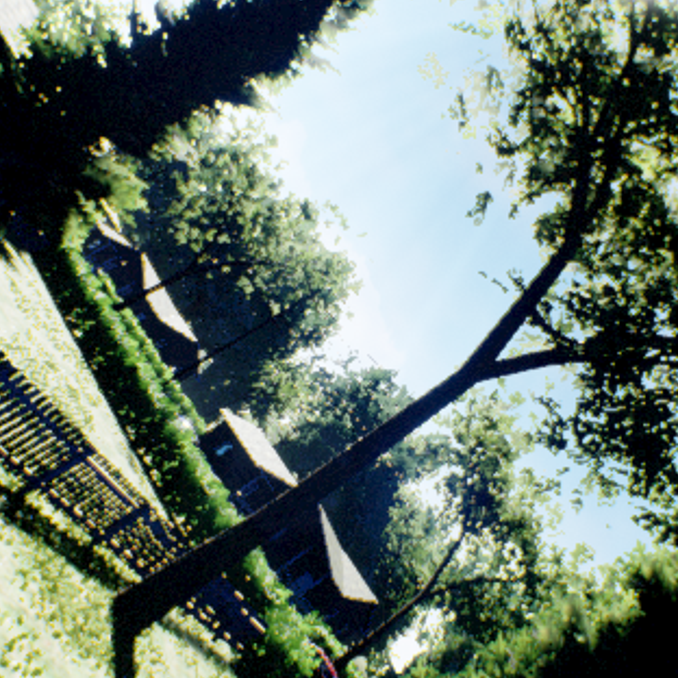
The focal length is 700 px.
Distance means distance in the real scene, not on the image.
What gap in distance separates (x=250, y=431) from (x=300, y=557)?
15011 millimetres

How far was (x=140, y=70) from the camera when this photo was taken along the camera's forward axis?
97.8 ft

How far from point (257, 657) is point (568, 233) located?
1541cm

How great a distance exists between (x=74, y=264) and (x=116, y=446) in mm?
15711

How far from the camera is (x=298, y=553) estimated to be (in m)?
56.6

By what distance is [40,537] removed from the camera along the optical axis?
11.0m

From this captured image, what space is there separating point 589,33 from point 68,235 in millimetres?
24393

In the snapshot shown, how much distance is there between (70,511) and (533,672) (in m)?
15.1

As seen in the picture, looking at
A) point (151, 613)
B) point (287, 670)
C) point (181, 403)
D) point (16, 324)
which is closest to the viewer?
point (151, 613)

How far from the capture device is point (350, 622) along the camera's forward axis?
59.7 m

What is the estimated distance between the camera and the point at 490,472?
43213 millimetres

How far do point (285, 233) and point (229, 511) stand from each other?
35.1m

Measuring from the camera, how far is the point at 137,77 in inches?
1185

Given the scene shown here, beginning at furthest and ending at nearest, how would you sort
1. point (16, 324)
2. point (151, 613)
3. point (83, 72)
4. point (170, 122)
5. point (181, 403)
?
point (181, 403) → point (170, 122) → point (83, 72) → point (16, 324) → point (151, 613)

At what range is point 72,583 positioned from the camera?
1119 cm

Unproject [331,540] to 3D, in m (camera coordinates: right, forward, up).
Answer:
(-0.45, 54.52, -15.98)

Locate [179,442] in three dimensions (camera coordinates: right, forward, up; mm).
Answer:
(-6593, 29229, -4368)

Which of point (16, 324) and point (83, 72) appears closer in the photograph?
point (16, 324)

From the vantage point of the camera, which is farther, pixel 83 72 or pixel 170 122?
pixel 170 122

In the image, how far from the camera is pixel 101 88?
96.2 ft

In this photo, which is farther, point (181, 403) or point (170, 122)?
point (181, 403)

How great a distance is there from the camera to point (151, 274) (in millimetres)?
77813

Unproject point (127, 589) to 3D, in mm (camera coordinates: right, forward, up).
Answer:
(-3827, 12687, -4598)
